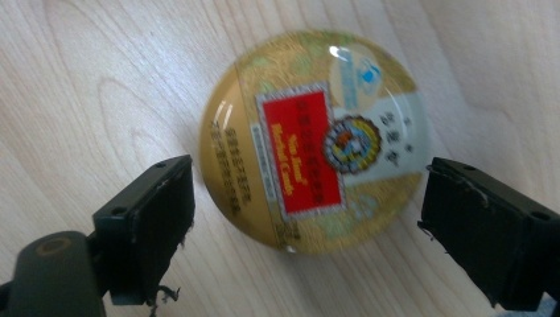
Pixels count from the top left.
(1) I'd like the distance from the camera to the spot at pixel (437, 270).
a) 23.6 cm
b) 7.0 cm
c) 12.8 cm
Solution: c) 12.8 cm
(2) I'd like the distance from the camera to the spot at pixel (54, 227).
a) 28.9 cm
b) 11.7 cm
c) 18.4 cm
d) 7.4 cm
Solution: b) 11.7 cm
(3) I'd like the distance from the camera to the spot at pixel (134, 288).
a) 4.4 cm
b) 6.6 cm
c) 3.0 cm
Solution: b) 6.6 cm
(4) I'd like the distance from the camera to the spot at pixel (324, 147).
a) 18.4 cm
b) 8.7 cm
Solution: b) 8.7 cm
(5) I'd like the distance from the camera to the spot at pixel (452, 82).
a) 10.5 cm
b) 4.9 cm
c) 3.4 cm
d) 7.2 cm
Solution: a) 10.5 cm
